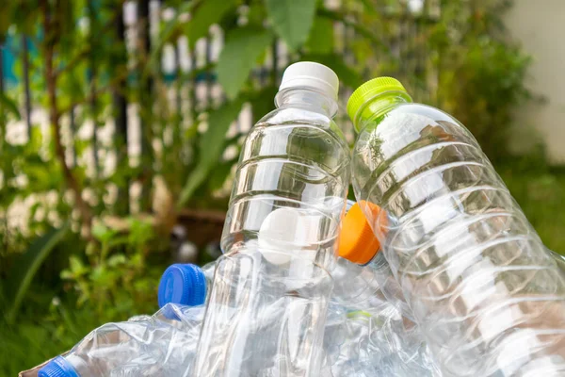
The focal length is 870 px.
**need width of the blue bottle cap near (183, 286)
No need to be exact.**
1 inch

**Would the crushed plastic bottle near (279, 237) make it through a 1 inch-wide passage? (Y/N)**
N

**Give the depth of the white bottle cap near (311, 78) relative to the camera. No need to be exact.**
18 inches

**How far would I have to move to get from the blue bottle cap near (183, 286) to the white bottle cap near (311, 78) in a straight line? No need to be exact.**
5 inches

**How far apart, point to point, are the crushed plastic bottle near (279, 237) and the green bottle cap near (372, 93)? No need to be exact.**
4 inches

